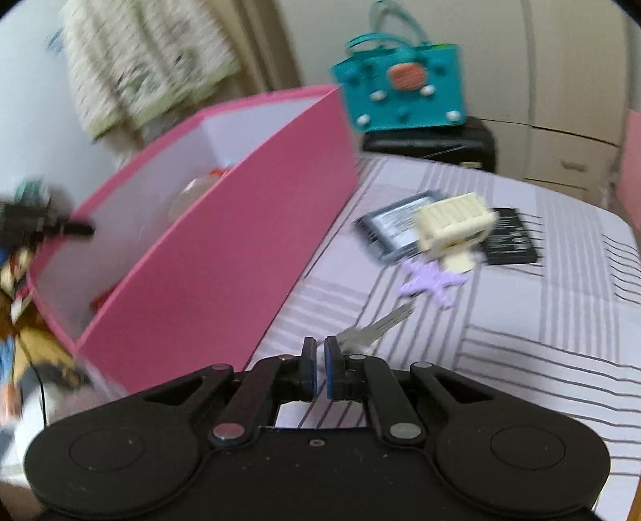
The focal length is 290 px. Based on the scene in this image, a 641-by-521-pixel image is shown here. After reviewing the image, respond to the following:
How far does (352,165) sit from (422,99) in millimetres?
473

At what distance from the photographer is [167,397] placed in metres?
0.071

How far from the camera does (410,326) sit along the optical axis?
0.187 metres

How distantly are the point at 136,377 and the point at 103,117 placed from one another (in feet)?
2.863

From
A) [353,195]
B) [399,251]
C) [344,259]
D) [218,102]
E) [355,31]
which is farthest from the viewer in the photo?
[218,102]

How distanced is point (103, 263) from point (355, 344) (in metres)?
0.271

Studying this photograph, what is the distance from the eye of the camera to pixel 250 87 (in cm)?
98.2

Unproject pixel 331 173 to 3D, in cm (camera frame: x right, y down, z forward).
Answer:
(1.3, -9.2, 25.2)

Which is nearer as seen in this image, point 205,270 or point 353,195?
point 205,270

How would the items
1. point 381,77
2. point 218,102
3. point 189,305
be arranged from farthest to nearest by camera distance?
point 218,102 → point 381,77 → point 189,305

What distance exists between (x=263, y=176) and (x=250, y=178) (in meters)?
0.013

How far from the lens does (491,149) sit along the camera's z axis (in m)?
0.576

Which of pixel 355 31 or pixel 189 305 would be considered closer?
pixel 189 305

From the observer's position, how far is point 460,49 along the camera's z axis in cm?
55.2

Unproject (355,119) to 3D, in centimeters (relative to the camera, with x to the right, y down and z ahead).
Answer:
(9.9, -40.5, 68.3)

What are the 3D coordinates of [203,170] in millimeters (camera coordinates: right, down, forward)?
(-151, -143, 361)

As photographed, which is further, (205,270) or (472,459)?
(205,270)

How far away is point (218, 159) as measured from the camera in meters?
0.376

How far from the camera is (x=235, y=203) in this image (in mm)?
159

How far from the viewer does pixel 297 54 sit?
2.389 ft

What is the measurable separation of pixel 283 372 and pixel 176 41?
3.620 ft

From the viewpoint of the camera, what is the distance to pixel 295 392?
9.3cm

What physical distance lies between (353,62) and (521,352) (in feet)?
2.244
